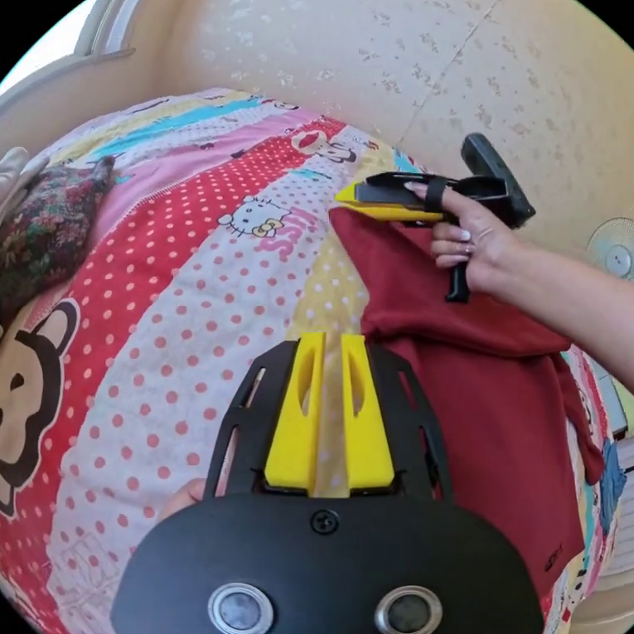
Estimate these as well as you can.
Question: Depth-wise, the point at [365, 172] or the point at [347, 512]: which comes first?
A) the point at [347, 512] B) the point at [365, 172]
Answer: A

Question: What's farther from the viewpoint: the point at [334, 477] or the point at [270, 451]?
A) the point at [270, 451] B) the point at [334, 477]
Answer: B

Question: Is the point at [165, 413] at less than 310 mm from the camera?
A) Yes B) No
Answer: A

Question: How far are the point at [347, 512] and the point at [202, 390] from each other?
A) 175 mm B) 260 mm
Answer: A

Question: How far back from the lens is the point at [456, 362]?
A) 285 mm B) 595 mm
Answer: A

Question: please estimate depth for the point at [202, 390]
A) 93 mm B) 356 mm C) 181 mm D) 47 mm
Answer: C

